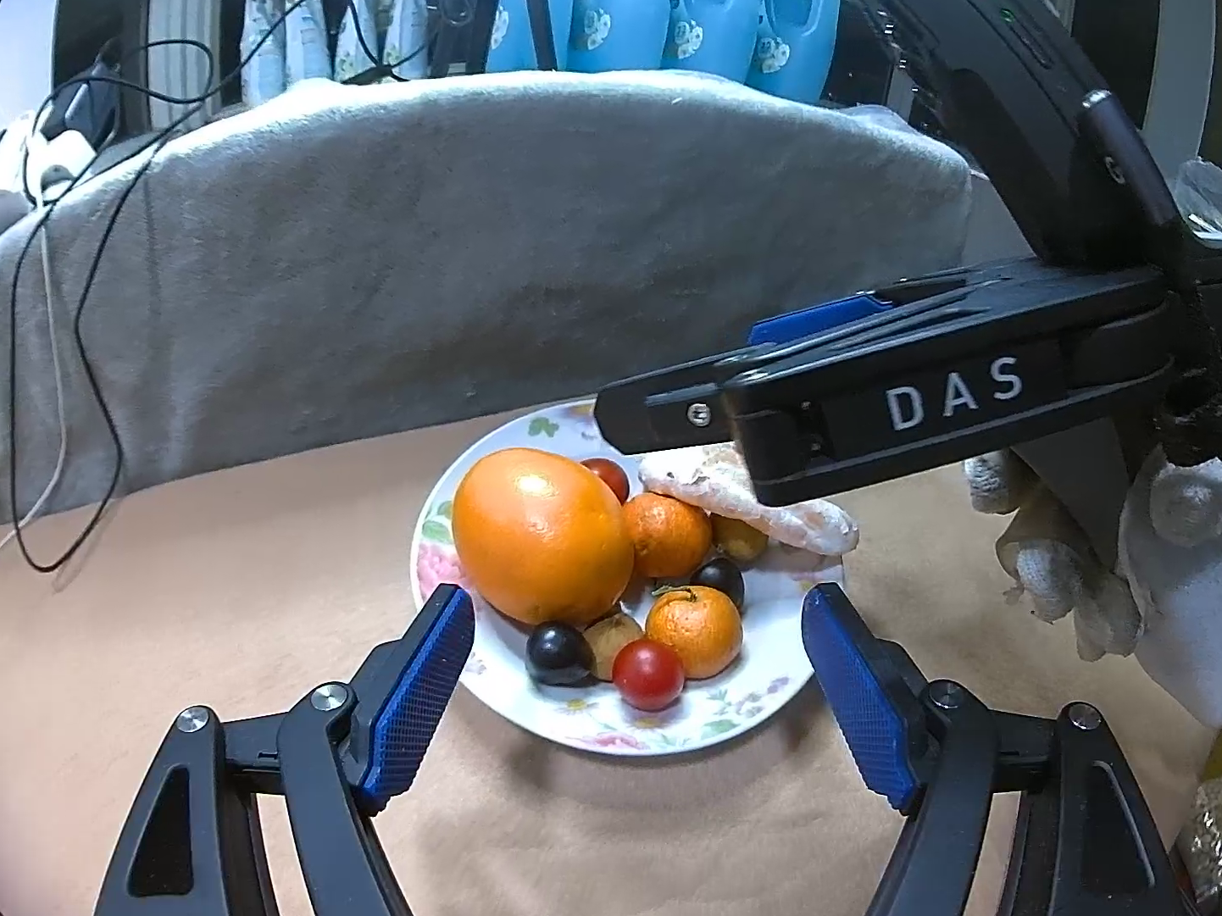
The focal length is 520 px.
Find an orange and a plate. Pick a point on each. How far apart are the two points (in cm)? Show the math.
Orange: at (542, 540), depth ≈ 17.0 cm
Plate: at (730, 704), depth ≈ 16.3 cm
Difference across the image ≈ 8.6 cm
Depth difference = 17.0 - 16.3 = 0.7 cm
Straight-line distance = √(difference across the image² + depth difference²) = √(8.6² + 0.7²) = 8.6 cm
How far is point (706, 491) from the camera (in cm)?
20.0
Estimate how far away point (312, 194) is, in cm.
17.7
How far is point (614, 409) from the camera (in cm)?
12.8
